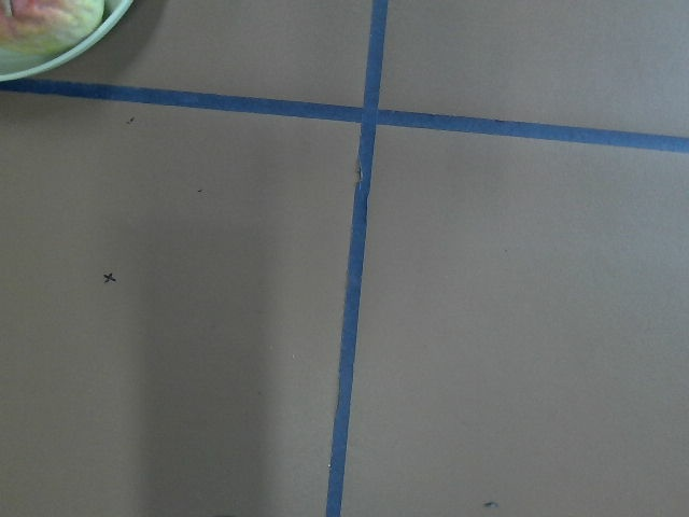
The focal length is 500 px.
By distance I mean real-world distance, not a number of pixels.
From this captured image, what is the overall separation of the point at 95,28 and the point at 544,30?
28.7 cm

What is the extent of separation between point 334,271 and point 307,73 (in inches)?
5.27

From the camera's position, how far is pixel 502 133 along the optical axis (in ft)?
1.110

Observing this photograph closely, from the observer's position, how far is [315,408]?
34.5 centimetres

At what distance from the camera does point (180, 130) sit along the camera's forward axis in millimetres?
333

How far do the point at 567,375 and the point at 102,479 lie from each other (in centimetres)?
33.2

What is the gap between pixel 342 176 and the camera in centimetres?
33.8

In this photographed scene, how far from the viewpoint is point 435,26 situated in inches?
13.05

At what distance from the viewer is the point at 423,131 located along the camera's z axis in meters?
0.338

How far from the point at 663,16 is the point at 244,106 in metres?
0.292

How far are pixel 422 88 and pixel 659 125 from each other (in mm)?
166

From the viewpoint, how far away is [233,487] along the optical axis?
0.346 m

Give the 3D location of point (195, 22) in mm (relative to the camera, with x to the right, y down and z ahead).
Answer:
(-99, -155, 328)

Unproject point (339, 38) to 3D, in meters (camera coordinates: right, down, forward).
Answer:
(-0.004, -0.145, 0.331)

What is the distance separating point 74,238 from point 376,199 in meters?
0.205

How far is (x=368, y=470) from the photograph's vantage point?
34.8 centimetres

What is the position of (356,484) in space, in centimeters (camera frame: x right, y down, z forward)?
(0.8, 15.9, 34.8)

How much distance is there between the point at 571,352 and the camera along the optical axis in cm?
34.7
